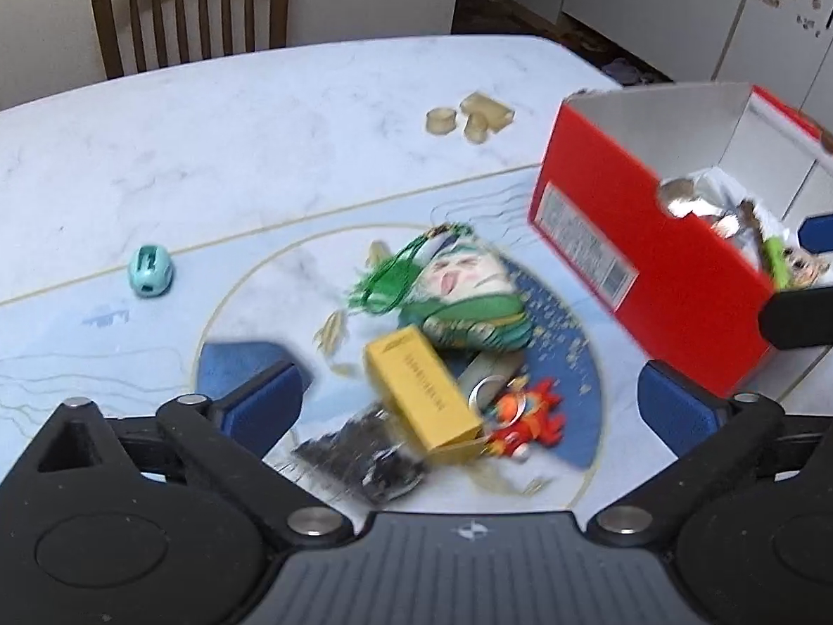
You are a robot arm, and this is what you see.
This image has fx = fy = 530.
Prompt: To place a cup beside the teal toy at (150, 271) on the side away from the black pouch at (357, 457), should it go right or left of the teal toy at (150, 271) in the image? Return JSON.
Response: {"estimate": "left"}

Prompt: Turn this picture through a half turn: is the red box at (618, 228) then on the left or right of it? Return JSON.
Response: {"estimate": "left"}

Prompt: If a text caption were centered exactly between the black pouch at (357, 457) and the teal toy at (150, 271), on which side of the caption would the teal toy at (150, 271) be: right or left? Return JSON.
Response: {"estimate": "left"}

